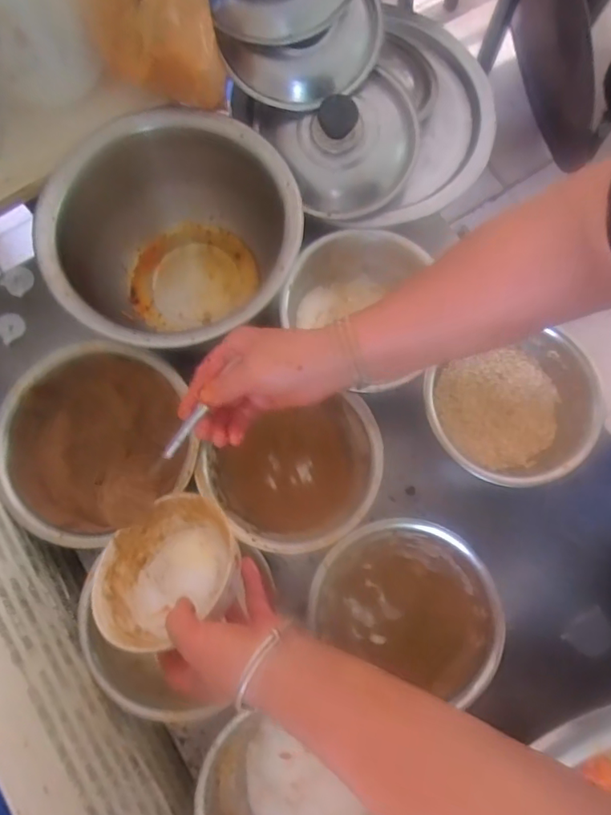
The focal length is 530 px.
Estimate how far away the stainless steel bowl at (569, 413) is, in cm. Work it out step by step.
Opposite edges: (433, 433), (598, 378)
Physical size ≈ 19.5 cm
Size in the image = √((598 - 433)² + (433 - 378)²) = 174 px
Distance = focal length × physical size / size in the image = 530 × 19.5 / 174 = 59.4 cm
